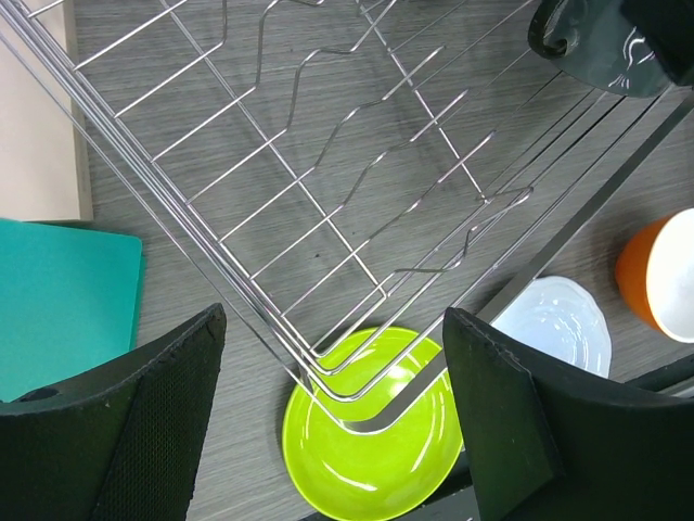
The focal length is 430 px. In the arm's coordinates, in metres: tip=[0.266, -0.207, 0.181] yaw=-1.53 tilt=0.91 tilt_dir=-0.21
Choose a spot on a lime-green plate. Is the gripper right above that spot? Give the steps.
Lime-green plate: at (352, 477)
Where the gripper would land: (269, 287)
Offset right in the image ≈ 0.064 m
Offset up in the image ≈ -0.148 m
Image right, in the arm's axes = (cos(yaw), sin(yaw)) = (cos(-1.53), sin(-1.53)) = (0.041, -0.999)
Image up, in the arm's axes = (-sin(yaw), cos(yaw)) = (0.999, 0.041)
Move = offset right · image right + offset up · image up = 0.064 · (0.041, -0.999) + (-0.148) · (0.999, 0.041) = (-0.145, -0.070) m
Target = tip + move = (0.266, -0.207) + (-0.145, -0.070) = (0.121, -0.277) m
Length of the move = √((-0.145)² + (-0.070)²) = 0.161 m
Lined up (within 0.02 m)? 0.161 ≥ 0.02, so no
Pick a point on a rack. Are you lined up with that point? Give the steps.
Rack: at (497, 190)
Where the gripper would land: (269, 287)
Offset right in the image ≈ 0.192 m
Offset up in the image ≈ 0.079 m
Image right, in the arm's axes = (cos(yaw), sin(yaw)) = (cos(-1.53), sin(-1.53)) = (0.041, -0.999)
Image up, in the arm's axes = (-sin(yaw), cos(yaw)) = (0.999, 0.041)
Move = offset right · image right + offset up · image up = 0.192 · (0.041, -0.999) + 0.079 · (0.999, 0.041) = (0.087, -0.189) m
Target = tip + move = (0.266, -0.207) + (0.087, -0.189) = (0.353, -0.396) m
Length of the move = √(0.087² + (-0.189)²) = 0.208 m
Lined up (within 0.02 m)? 0.208 ≥ 0.02, so no
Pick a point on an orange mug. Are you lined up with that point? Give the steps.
Orange mug: at (654, 271)
Where the gripper would land: (269, 287)
Offset right in the image ≈ 0.334 m
Offset up in the image ≈ 0.010 m
Image right, in the arm's axes = (cos(yaw), sin(yaw)) = (cos(-1.53), sin(-1.53)) = (0.041, -0.999)
Image up, in the arm's axes = (-sin(yaw), cos(yaw)) = (0.999, 0.041)
Move = offset right · image right + offset up · image up = 0.334 · (0.041, -0.999) + 0.010 · (0.999, 0.041) = (0.024, -0.333) m
Target = tip + move = (0.266, -0.207) + (0.024, -0.333) = (0.290, -0.540) m
Length of the move = √(0.024² + (-0.333)²) = 0.334 m
Lined up (within 0.02 m)? 0.334 ≥ 0.02, so no
